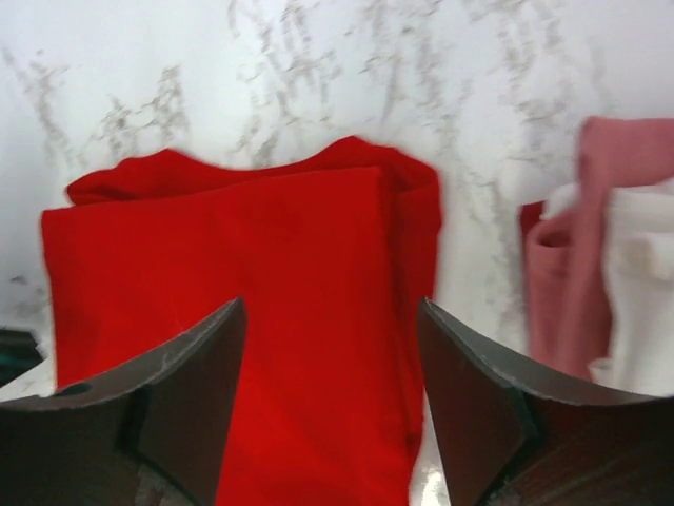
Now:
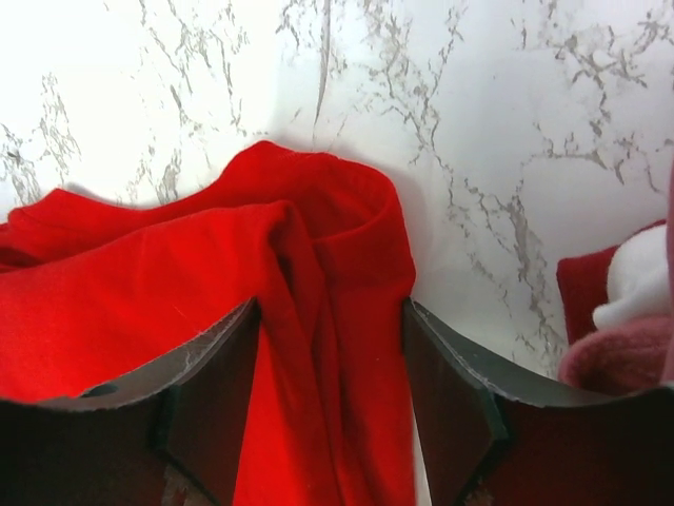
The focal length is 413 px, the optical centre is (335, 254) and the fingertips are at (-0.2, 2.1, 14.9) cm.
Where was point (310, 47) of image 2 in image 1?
[381, 84]
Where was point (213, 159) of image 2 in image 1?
[304, 141]
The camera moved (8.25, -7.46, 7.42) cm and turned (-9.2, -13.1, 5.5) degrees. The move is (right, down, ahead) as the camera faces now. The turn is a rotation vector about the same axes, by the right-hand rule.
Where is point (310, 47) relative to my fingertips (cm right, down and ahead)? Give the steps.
Match in image 1: (381, 84)
Lens distortion: small
Without the rotation = (381, 84) rotated by (9.2, 13.1, -5.5) degrees = (467, -21)
Parallax in x = 467 − 310 = 157 px
Pixels from centre = 467 − 335 = 132 px
Depth = (focal length × move right − pixels from centre × move ahead) / parallax = (413 × 8.25 − 132 × 7.42) / 157 = (3407.25 − 979.44) / 157 = 2427.81 / 157 = 15.5 cm
Right of the camera = (x − centre x) × depth / focal length = (310 − 335) × 15.5 / 413 = -0.9 cm
Down from the camera = (y − centre y) × depth / focal length = (47 − 254) × 15.5 / 413 = -7.8 cm
From the fingertips = (right, down, depth) − fingertips = (-0.9, -7.8, 15.5) − (-0.2, 2.1, 14.9) = (-0.7, -9.9, 0.6) cm
If I closed now, would that point be between the fingertips? no
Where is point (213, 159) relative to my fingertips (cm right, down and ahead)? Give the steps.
Match in image 1: (304, 141)
Lens distortion: small
Without the rotation = (304, 141) rotated by (9.2, 13.1, -5.5) degrees = (385, 64)
Parallax in x = 385 − 213 = 172 px
Pixels from centre = 385 − 335 = 50 px
Depth = (focal length × move right − pixels from centre × move ahead) / parallax = (413 × 8.25 − 50 × 7.42) / 172 = (3407.25 − 371) / 172 = 3036.25 / 172 = 17.7 cm
Right of the camera = (x − centre x) × depth / focal length = (213 − 335) × 17.7 / 413 = -5.2 cm
Down from the camera = (y − centre y) × depth / focal length = (159 − 254) × 17.7 / 413 = -4.1 cm
From the fingertips = (right, down, depth) − fingertips = (-5.2, -4.1, 17.7) − (-0.2, 2.1, 14.9) = (-5.0, -6.2, 2.8) cm
If I closed now, would that point be between the fingertips? no
